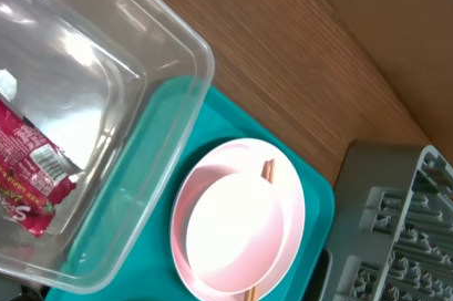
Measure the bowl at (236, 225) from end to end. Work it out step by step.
True size ~ 12.5 cm
Endpoints: (234, 174), (234, 292)
Size in pixels = 292 - 174 = 118 px
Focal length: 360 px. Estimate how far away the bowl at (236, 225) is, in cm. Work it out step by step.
Depth = focal length * true size / size in pixels = 360 * 12.5 / 118 = 38.1 cm
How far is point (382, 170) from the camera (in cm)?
47.5
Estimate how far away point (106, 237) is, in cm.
27.0
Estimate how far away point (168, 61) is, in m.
0.282
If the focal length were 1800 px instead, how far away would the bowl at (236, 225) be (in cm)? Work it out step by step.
Depth = focal length * true size / size in pixels = 1800 * 12.5 / 118 = 190.7 cm
